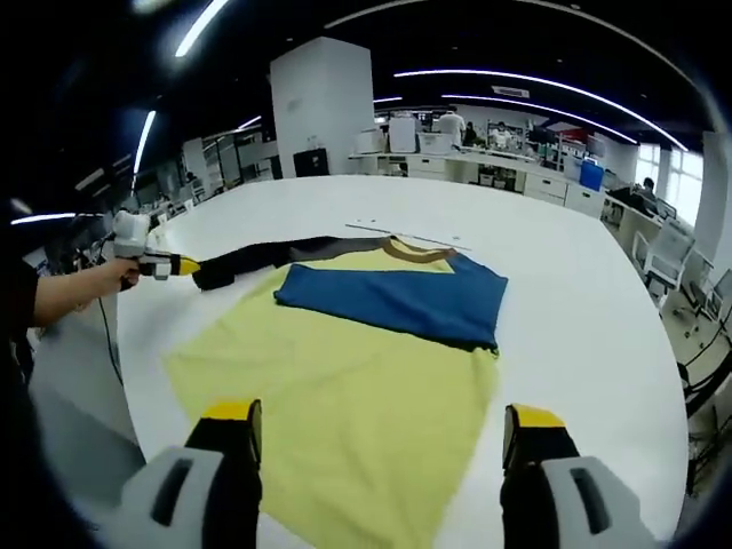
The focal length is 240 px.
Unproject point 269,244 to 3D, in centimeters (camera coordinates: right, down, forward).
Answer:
(-20.6, -9.4, 41.8)

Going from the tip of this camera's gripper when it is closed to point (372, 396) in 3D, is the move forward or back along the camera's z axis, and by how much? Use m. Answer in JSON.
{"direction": "forward", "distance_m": 0.078}

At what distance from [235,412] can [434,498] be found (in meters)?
0.150

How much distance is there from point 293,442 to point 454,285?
0.899ft

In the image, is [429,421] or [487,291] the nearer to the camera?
[429,421]

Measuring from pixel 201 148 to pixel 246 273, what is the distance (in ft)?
21.709

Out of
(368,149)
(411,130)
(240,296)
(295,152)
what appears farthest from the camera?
(295,152)

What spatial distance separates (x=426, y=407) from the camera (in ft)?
0.630

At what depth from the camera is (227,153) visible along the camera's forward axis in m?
4.549

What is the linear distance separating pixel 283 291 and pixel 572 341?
0.403 meters

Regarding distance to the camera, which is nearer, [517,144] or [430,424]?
[430,424]

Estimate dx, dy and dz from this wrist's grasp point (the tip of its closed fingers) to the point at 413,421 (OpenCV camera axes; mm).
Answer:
(18, 53, 55)

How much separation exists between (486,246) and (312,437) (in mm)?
427

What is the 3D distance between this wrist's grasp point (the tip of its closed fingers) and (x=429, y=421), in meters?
0.082

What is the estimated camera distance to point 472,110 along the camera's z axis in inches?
171.74

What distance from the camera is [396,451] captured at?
16.2cm

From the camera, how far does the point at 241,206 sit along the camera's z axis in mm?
911

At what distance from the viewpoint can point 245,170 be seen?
16.212ft

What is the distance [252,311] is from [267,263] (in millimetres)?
143

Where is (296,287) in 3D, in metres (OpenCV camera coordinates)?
(-0.120, -0.009, 0.342)

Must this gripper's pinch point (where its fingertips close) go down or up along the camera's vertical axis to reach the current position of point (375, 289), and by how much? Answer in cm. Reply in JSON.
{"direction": "up", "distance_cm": 6.0}

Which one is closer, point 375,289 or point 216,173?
point 375,289

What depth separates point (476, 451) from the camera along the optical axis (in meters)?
0.153

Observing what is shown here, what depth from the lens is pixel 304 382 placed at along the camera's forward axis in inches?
8.68

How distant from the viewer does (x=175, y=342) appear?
0.264 metres

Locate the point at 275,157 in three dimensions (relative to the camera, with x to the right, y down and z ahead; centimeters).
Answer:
(-157.3, -208.4, 301.0)

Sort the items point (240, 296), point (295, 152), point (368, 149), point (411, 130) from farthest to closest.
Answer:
1. point (295, 152)
2. point (368, 149)
3. point (411, 130)
4. point (240, 296)
